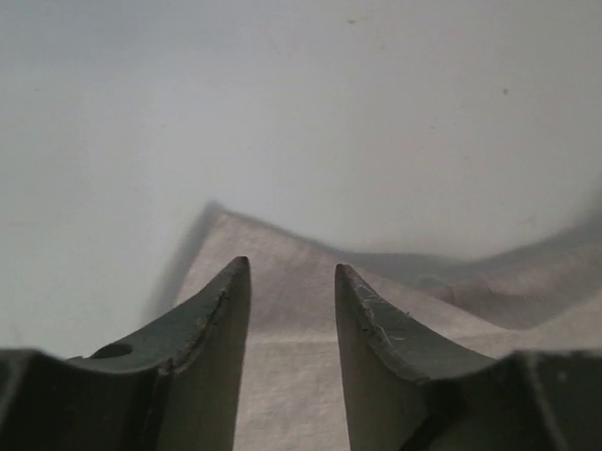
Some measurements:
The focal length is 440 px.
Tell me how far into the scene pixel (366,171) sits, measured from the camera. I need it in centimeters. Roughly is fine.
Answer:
I'd say 27 cm.
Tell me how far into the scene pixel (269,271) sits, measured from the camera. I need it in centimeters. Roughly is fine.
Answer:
I'd say 25 cm.
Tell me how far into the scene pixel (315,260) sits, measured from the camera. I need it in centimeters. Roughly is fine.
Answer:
I'd say 26 cm.
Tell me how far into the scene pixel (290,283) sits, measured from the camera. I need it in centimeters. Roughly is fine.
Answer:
I'd say 26 cm.
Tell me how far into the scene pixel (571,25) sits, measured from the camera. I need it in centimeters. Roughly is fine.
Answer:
I'd say 30 cm.
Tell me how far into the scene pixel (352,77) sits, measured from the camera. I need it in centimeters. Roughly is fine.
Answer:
I'd say 26 cm.
